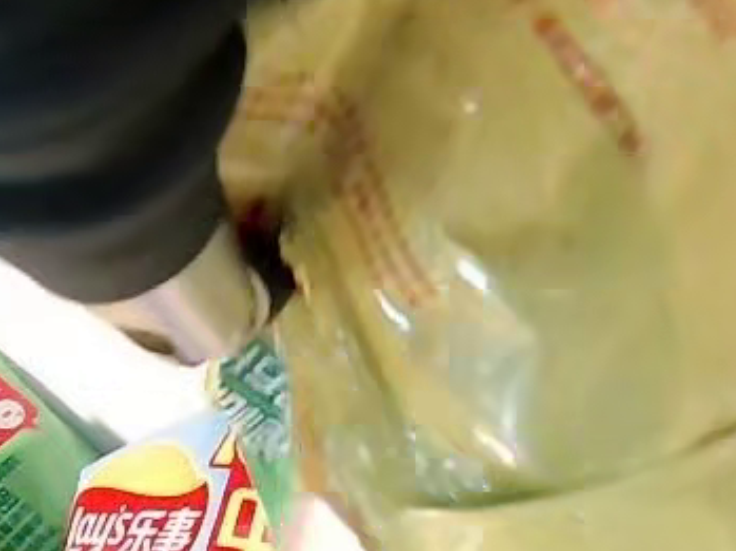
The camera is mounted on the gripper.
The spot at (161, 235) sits 8 cm from the camera.
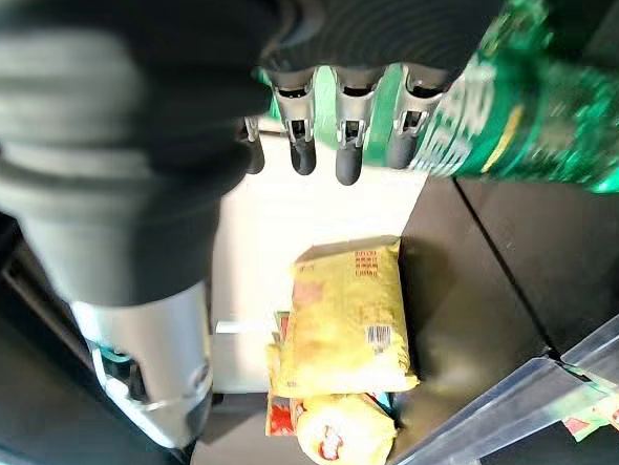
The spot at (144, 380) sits 8 cm from the camera.
